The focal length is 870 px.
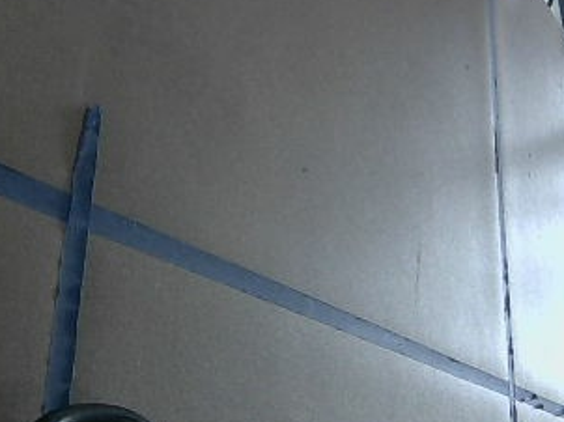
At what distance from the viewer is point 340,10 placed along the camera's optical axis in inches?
18.30

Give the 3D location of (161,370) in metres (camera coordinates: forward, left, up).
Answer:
(0.301, 0.042, -0.056)

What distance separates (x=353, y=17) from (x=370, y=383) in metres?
0.198

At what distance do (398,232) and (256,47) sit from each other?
14.6cm

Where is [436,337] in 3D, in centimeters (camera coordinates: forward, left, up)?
(49.8, -8.9, -7.3)

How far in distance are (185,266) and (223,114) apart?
0.236 ft

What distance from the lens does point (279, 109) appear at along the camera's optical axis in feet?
1.304

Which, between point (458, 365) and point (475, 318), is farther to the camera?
point (475, 318)

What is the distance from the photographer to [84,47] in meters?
0.298

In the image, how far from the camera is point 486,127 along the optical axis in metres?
0.631

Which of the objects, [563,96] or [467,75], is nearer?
[467,75]

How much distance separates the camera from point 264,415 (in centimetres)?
34.7

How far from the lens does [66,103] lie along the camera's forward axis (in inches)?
11.25

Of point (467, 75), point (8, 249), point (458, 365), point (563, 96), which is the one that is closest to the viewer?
point (8, 249)

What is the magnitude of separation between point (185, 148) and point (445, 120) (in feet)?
0.896

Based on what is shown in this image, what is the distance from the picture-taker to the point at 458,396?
509mm

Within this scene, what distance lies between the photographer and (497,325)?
1.913 ft

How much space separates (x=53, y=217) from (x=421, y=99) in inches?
12.46

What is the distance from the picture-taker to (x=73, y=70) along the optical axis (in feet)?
0.958

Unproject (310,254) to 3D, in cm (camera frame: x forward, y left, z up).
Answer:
(39.9, -1.3, -2.0)

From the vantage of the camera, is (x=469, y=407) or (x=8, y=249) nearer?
(x=8, y=249)

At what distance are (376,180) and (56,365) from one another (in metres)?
0.245

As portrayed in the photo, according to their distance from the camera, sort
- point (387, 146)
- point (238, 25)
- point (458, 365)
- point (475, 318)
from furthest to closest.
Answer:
point (475, 318) > point (458, 365) > point (387, 146) > point (238, 25)
